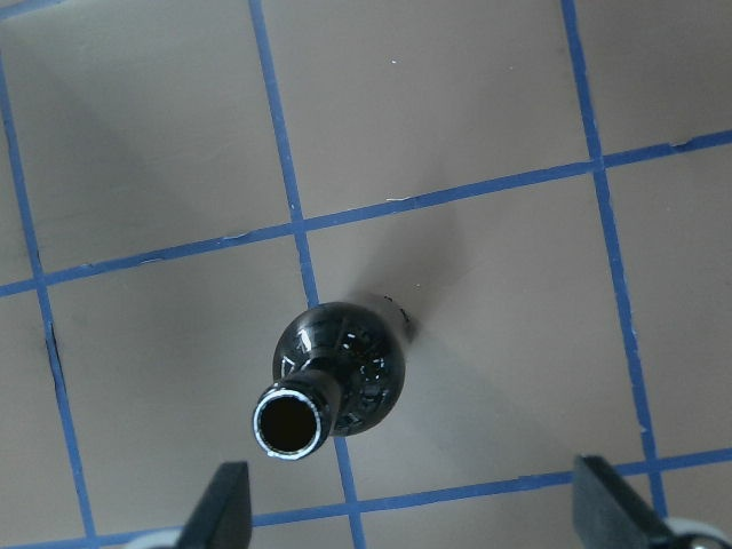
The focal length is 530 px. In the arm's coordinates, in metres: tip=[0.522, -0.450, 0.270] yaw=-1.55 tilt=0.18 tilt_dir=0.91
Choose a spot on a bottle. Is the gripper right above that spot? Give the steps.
Bottle: at (339, 355)
Going straight down, the gripper lands at: (431, 352)
Gap right in the image ≈ -0.042 m
Gap up in the image ≈ 0.021 m
Image right, in the arm's axes = (cos(yaw), sin(yaw)) = (cos(-1.55), sin(-1.55)) = (0.021, -1.000)
Image up, in the arm's axes = (-sin(yaw), cos(yaw)) = (1.000, 0.021)
Move = gap right × image right + gap up × image up = -0.042 × (0.021, -1.000) + 0.021 × (1.000, 0.021) = (0.020, 0.042) m
Goal = tip + move = (0.522, -0.450) + (0.020, 0.042) = (0.542, -0.408) m
Length of the move = √(0.020² + 0.042²) = 0.047 m
Lined up (within 0.02 m)? 0.047 ≥ 0.02, so no
